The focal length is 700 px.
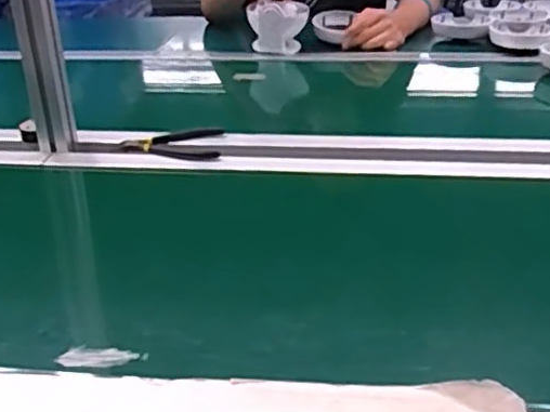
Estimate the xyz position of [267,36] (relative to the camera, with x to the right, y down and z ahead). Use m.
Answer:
(-0.014, -0.325, 1.355)

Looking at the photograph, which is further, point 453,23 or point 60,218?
point 453,23

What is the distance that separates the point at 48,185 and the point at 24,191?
0.033 m

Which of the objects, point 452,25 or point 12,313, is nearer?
point 12,313

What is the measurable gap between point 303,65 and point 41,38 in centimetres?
61.0

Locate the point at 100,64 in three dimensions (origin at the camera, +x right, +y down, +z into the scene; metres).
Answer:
(-0.619, -0.501, 2.484)

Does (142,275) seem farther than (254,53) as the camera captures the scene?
No

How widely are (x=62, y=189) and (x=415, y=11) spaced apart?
0.853 meters

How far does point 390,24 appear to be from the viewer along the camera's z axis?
4.516 feet

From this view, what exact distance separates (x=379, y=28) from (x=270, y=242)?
538 millimetres

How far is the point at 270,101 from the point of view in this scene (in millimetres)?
1452

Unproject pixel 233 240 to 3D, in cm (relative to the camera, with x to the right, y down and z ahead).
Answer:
(-6.1, 5.1, 101.9)

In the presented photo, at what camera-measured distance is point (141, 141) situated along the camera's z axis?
36.83 inches

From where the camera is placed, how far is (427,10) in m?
1.468

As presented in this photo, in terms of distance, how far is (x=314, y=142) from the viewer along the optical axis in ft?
3.115

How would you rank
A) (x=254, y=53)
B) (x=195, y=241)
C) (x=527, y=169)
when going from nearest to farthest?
1. (x=527, y=169)
2. (x=195, y=241)
3. (x=254, y=53)

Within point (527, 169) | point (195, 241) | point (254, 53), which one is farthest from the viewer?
point (254, 53)

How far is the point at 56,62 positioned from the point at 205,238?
0.312 metres

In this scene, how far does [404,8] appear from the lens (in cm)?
143.1

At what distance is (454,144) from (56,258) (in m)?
0.564

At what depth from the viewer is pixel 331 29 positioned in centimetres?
143.1

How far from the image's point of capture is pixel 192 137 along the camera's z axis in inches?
37.19

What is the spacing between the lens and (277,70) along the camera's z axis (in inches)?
55.40
